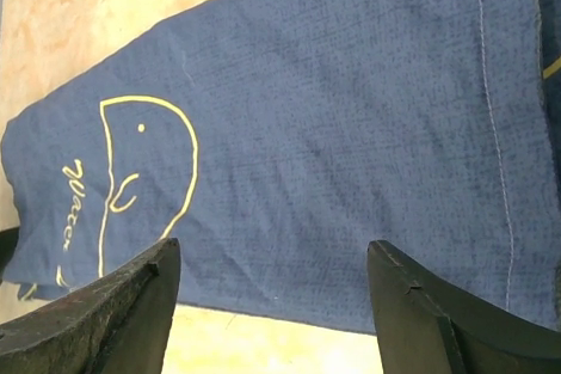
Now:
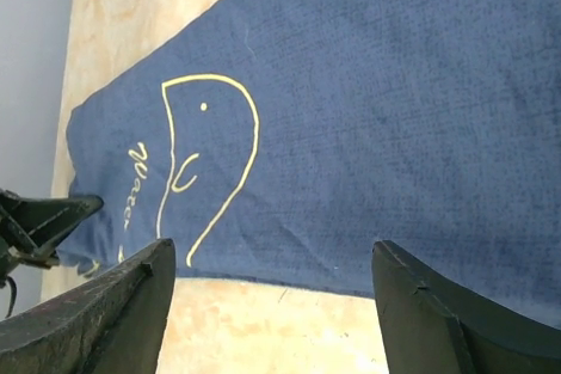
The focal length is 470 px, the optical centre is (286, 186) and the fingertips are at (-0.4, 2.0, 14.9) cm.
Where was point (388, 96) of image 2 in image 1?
[320, 130]
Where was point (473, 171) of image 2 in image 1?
[400, 206]
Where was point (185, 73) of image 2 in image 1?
[123, 93]
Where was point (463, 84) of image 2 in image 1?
[388, 125]
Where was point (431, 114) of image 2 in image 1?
[360, 150]
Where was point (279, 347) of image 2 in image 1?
out of view
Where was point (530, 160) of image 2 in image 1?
[447, 200]
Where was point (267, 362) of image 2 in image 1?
out of view
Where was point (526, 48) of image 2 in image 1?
[442, 97]
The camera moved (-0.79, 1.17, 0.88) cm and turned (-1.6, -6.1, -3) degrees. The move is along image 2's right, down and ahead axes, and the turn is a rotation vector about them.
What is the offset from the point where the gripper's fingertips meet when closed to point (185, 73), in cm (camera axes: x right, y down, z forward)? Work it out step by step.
Same point in image 1: (123, 93)
Lens distortion: small
With the camera's turn undone = (123, 93) rotated by (1.6, 6.1, 3) degrees = (182, 75)
Shift in x = 182 - 185 = -3 px, too small to triangulate
Estimated depth ~ 37.8 cm
Right of the camera = (x - centre x) * depth / focal length = (185 - 286) * 37.8 / 470 = -8.1 cm
Down from the camera = (y - centre y) * depth / focal length = (73 - 186) * 37.8 / 470 = -9.1 cm
Offset = (right, down, depth) - fingertips = (-8.1, -9.1, 37.8) - (-0.4, 2.0, 14.9) = (-7.7, -11.1, 22.9) cm
If I closed now, would that point be between the fingertips? no
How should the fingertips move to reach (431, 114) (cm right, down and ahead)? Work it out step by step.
Same point in image 1: (360, 150)
Lens distortion: small
With the camera's turn undone = (360, 150) rotated by (1.6, 6.1, 3) degrees = (415, 141)
Shift in y = 141 - 114 = 27 px
Pixels from centre = 141 - 186 = -45 px
Depth = (focal length * move down - pixels from centre * move ahead) / shift = (470 * 1.17 - (-45) * 0.88) / 27 = (549.9 - (-39.6)) / 27 = 589.5 / 27 = 21.8 cm
Right of the camera = (x - centre x) * depth / focal length = (431 - 286) * 21.8 / 470 = 6.7 cm
Down from the camera = (y - centre y) * depth / focal length = (114 - 186) * 21.8 / 470 = -3.3 cm
Offset = (right, down, depth) - fingertips = (6.7, -3.3, 21.8) - (-0.4, 2.0, 14.9) = (7.1, -5.3, 6.9) cm
If I closed now, would that point be between the fingertips? no
